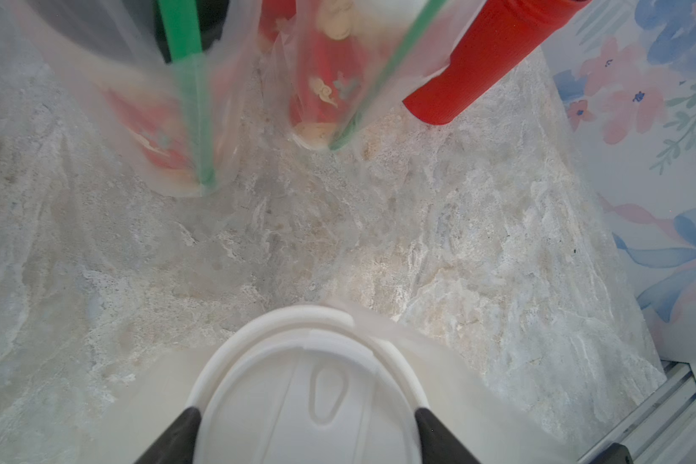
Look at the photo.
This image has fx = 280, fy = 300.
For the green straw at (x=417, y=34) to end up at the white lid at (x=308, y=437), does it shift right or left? Left
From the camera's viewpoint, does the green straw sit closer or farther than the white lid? Farther
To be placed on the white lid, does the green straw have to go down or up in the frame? Down
